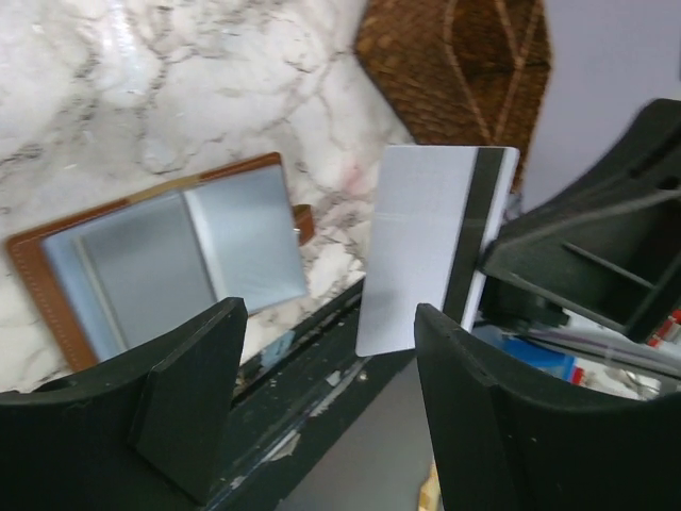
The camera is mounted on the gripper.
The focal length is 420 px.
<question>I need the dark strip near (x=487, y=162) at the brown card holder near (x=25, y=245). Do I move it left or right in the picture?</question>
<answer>left</answer>
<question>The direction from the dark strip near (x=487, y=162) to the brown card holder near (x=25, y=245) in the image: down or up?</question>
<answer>down</answer>
